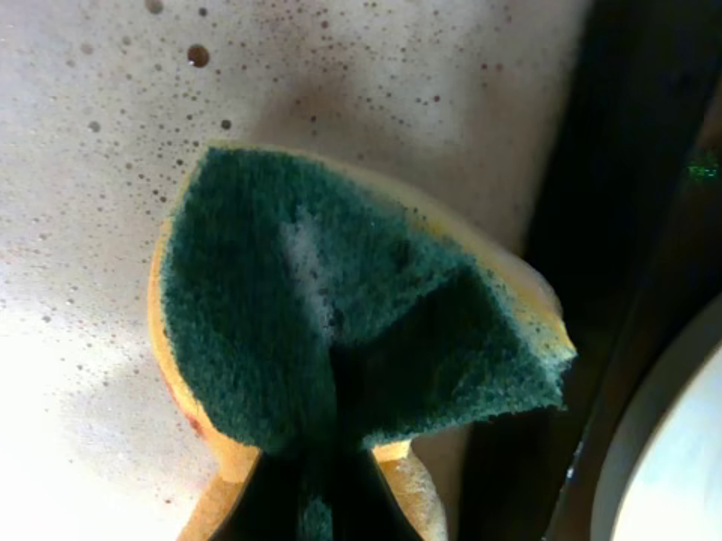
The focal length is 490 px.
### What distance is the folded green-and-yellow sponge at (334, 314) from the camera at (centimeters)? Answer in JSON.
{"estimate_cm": 9.5}

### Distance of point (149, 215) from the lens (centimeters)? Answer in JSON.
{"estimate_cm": 10.8}

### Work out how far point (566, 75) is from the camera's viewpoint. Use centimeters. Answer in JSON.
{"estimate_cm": 11.9}

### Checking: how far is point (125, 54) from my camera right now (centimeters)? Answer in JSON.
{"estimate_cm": 9.9}

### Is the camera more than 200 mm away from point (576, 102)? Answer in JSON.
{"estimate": false}

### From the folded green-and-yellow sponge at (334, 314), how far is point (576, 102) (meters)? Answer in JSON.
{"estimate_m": 0.081}

